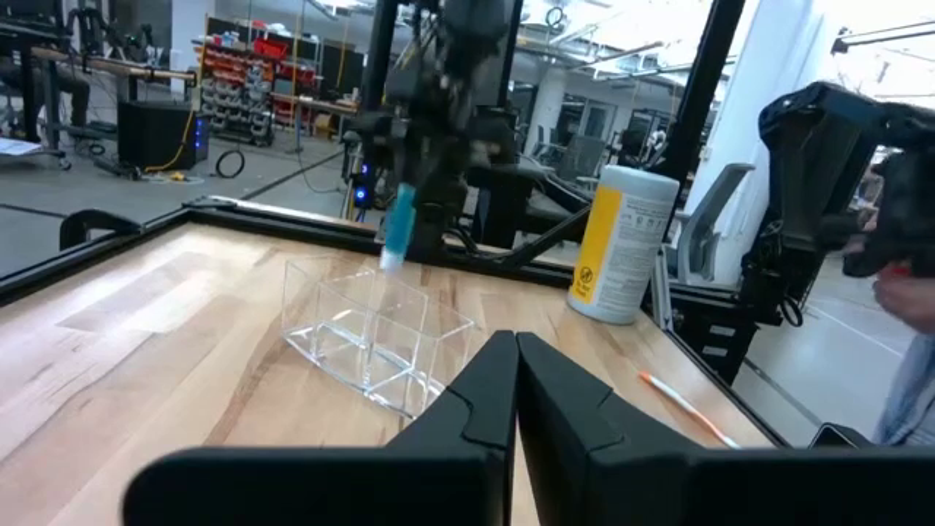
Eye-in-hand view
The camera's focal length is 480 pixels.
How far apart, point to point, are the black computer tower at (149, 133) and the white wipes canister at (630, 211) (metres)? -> 3.540m
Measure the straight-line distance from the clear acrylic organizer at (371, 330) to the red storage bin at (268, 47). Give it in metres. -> 4.013m
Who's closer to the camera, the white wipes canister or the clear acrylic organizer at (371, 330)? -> the clear acrylic organizer
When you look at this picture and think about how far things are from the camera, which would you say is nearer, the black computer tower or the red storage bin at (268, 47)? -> the black computer tower
